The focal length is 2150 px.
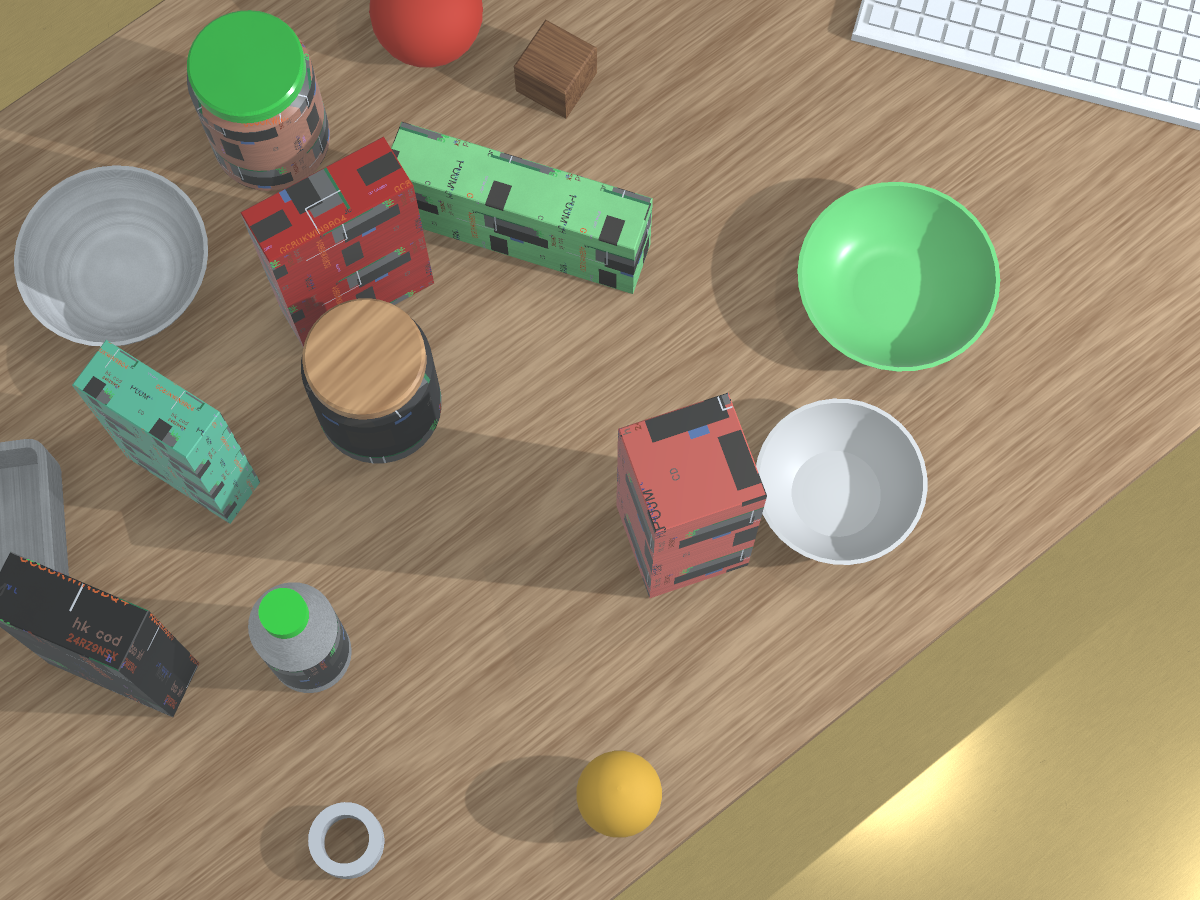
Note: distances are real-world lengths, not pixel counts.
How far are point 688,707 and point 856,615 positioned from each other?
0.133 meters

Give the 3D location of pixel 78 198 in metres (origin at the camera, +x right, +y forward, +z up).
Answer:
(-0.374, 1.545, 0.180)

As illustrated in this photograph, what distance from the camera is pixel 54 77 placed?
5.243 feet

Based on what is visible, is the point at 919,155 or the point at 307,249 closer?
the point at 307,249

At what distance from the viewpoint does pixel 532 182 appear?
4.853 ft

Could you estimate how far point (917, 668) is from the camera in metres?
2.243

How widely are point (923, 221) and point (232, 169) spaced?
49.7 cm

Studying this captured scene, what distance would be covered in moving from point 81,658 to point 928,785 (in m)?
1.123

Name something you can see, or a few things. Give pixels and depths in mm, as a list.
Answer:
- jar (258,100): 1454 mm

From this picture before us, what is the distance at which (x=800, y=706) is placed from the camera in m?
1.464

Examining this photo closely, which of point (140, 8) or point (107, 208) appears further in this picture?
point (140, 8)

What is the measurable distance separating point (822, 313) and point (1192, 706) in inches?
36.05

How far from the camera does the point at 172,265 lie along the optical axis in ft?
5.088

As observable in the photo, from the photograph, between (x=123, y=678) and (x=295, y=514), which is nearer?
(x=123, y=678)

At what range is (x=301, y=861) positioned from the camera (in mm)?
1436

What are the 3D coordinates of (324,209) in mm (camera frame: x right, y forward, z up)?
(-176, 1376, 154)

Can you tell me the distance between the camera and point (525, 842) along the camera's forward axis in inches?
56.64

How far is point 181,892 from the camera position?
1.430 metres
